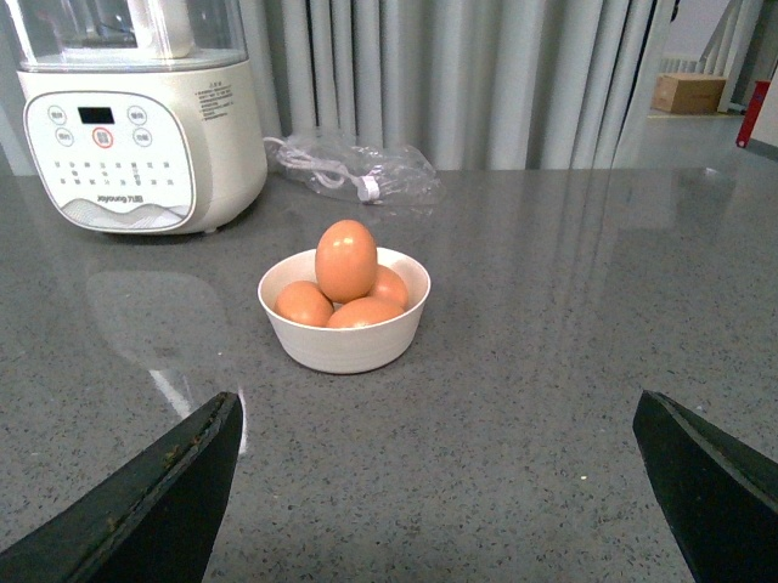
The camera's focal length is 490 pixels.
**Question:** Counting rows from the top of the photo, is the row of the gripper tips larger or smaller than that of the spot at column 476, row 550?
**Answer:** smaller

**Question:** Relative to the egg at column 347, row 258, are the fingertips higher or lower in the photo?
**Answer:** lower

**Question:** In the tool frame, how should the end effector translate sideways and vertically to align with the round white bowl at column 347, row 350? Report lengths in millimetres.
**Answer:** 35 millimetres left; 109 millimetres down

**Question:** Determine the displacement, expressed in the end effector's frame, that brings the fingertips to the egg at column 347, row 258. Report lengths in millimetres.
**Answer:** 37 millimetres left; 68 millimetres down; 213 millimetres forward

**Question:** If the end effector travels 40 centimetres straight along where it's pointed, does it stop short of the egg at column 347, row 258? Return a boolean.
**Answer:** false

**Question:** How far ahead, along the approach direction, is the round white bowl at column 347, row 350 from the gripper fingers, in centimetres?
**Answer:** roughly 16.8 centimetres

